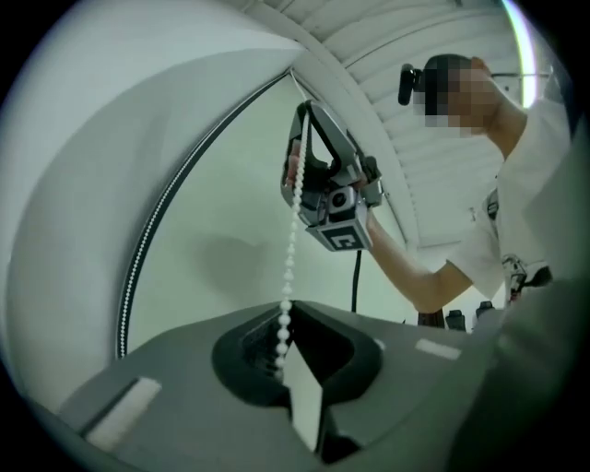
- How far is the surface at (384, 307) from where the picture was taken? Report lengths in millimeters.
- The camera is 859 millimeters from the surface at (384, 307).
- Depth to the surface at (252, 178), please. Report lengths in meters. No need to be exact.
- Around 0.34 meters.
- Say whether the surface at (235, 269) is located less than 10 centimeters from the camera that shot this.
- Nope.
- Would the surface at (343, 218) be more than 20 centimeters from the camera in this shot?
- Nope.
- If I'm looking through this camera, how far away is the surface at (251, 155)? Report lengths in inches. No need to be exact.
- It's roughly 14 inches from the lens.
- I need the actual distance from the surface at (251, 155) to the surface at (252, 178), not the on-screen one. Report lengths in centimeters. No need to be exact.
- I'd say 8 centimeters.
